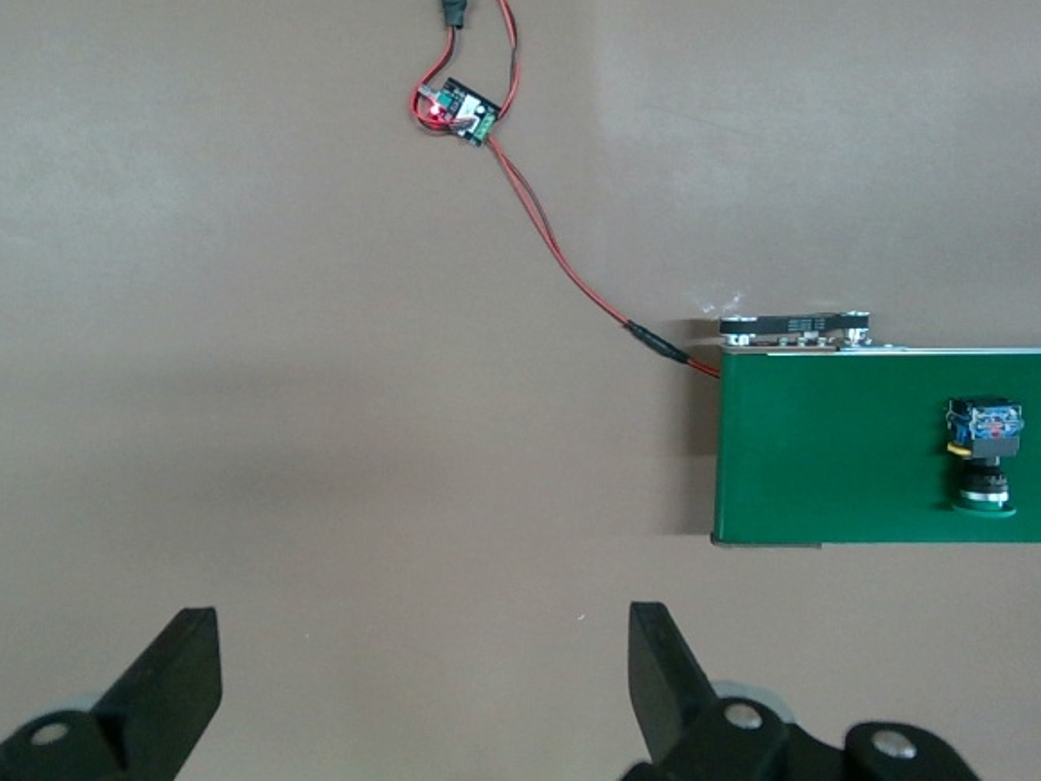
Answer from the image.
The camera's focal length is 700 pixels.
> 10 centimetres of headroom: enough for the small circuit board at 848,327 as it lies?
yep
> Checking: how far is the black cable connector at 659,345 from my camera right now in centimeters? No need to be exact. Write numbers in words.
fifty-eight centimetres
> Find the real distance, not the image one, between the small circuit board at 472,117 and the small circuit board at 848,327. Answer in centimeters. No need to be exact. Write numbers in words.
thirty-four centimetres
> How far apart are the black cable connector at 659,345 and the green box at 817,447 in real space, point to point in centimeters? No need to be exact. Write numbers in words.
fourteen centimetres
